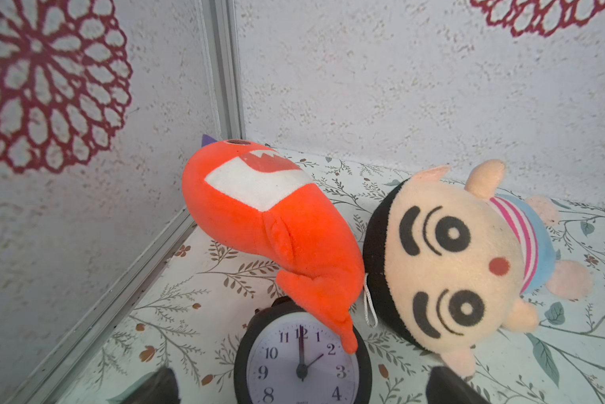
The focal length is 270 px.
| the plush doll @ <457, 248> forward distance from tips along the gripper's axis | 0.073 m. |
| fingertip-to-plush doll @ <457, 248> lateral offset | Right: 0.086 m. |
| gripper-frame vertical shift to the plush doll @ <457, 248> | Up: 0.008 m. |
